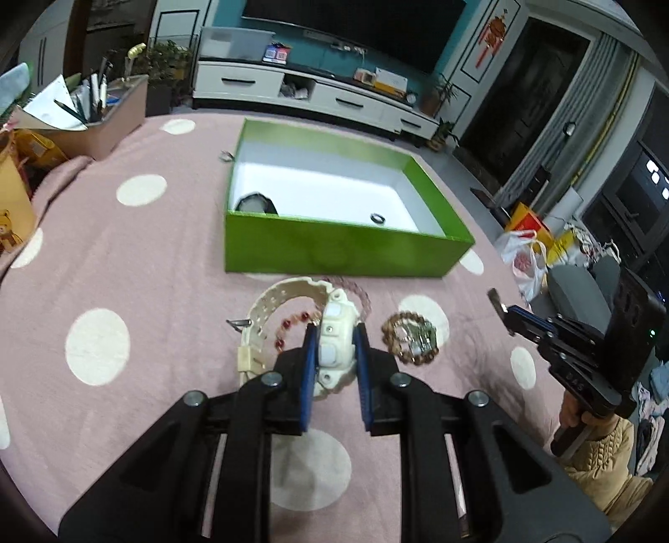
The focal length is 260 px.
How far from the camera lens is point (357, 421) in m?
0.180

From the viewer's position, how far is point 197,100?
132.7cm

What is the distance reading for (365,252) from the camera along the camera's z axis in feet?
0.813

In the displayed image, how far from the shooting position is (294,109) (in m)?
1.639

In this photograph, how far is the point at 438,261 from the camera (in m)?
0.292

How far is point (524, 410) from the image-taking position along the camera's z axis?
23.0 cm

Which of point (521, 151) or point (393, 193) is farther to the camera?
point (521, 151)

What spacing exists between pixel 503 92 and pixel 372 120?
1.816m

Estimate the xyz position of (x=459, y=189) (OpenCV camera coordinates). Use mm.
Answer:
(1038, -627, 1897)

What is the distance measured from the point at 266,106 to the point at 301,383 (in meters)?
1.960

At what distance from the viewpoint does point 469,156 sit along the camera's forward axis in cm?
245.6

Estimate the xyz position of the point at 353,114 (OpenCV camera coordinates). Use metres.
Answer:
(0.152, -1.181, 1.768)

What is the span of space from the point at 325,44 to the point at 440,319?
2163 millimetres

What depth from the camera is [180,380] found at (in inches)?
6.04

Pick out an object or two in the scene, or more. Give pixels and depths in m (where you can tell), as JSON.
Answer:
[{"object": "white watch", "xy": [335, 355], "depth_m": 0.100}, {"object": "open green box", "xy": [347, 251], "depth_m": 0.241}, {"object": "small ring", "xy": [377, 217]}, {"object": "black watch", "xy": [255, 205], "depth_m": 0.270}, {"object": "small clip", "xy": [227, 157], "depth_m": 0.349}, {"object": "pen holder box", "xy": [105, 121]}]

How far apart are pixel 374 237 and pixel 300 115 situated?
6.074 feet

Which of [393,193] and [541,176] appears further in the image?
[541,176]

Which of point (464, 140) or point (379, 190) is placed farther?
point (464, 140)
